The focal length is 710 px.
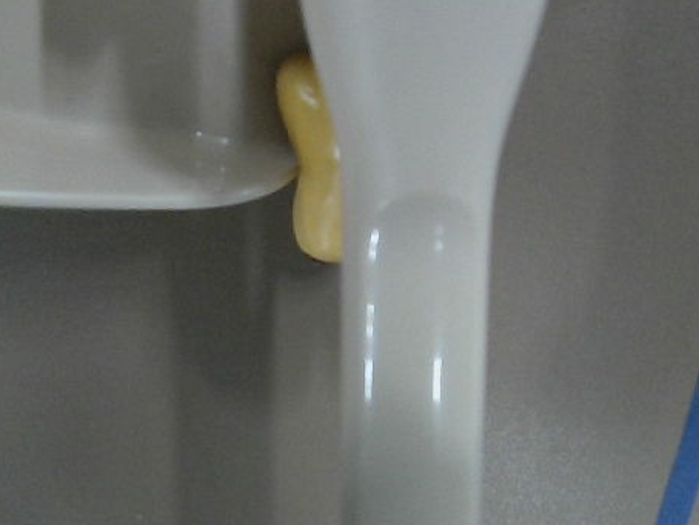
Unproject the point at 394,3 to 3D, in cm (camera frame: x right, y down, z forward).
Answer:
(0.5, -3.1, 8.6)

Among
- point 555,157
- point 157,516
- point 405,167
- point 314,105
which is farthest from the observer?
point 157,516

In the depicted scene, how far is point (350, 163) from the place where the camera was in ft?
0.31

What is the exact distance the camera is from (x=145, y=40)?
16.5 centimetres

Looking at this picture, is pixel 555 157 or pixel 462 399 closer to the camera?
pixel 462 399

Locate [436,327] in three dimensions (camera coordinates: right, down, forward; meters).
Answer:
(0.011, 0.009, 0.094)

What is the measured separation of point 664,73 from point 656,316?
0.213ft

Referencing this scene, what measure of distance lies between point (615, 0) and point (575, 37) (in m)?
0.01

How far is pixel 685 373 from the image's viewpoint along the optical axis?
202mm

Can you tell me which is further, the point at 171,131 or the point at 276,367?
the point at 276,367

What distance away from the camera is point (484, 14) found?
0.09m

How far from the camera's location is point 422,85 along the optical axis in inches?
3.49

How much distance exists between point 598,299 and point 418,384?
4.52 inches

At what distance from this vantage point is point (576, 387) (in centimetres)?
20.1

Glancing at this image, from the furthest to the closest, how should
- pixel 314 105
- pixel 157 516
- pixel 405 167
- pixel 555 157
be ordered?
pixel 157 516, pixel 555 157, pixel 314 105, pixel 405 167

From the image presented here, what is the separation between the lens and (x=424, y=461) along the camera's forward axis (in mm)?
98

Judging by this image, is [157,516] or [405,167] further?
[157,516]

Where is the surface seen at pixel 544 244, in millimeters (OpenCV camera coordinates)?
(51, -5, 189)

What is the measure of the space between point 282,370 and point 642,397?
0.335 ft

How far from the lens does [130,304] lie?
18.5 cm

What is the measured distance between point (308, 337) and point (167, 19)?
3.44 inches

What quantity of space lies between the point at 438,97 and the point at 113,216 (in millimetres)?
114

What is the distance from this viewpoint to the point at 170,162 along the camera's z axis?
0.17 m
